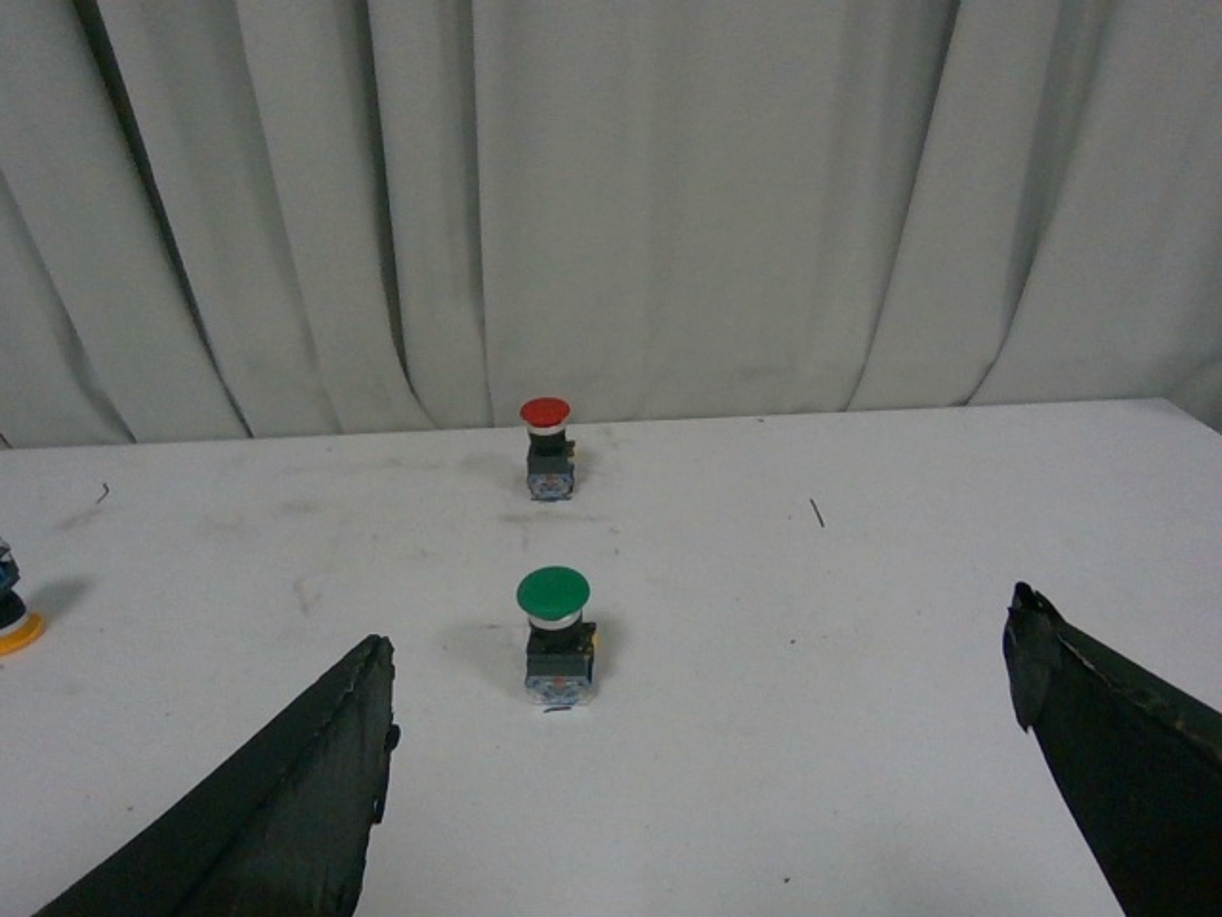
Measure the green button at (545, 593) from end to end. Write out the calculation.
Physical span ≈ 3.7 cm
Edges: (518, 593), (589, 593)
Span in pixels = 589 - 518 = 71 px
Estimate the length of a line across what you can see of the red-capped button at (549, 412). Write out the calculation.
Physical span ≈ 3.8 cm
Edges: (520, 412), (569, 412)
Span in pixels = 569 - 520 = 49 px
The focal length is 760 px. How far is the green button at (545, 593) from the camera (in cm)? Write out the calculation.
Depth = focal length * physical span / span in pixels = 760 * 3.7 / 71 = 39.6 cm
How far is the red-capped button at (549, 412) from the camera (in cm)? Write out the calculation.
Depth = focal length * physical span / span in pixels = 760 * 3.8 / 49 = 58.9 cm
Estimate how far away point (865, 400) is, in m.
0.711
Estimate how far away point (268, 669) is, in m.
0.457
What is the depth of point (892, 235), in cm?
61.2
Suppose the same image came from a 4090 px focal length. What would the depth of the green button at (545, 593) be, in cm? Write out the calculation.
Depth = focal length * physical span / span in pixels = 4090 * 3.7 / 71 = 213.1 cm
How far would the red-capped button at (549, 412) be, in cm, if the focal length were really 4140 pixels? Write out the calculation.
Depth = focal length * physical span / span in pixels = 4140 * 3.8 / 49 = 321.1 cm
